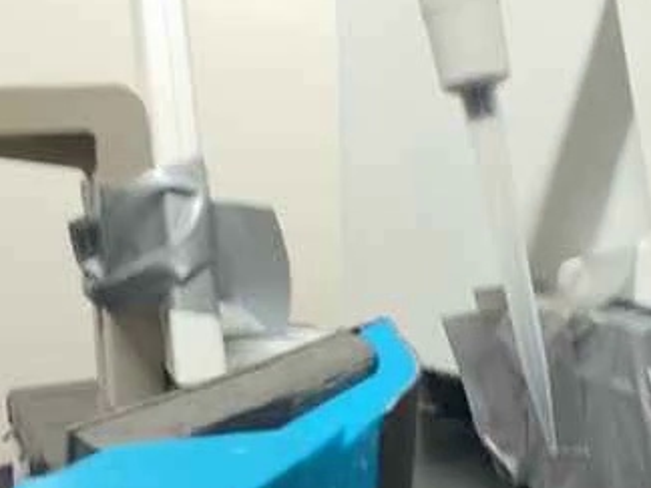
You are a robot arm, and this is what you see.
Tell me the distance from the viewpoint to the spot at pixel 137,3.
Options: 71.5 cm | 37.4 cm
37.4 cm
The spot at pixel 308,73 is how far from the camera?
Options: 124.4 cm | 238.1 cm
124.4 cm
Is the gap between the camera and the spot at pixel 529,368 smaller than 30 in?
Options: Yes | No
Yes
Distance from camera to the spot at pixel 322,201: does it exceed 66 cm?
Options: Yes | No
Yes
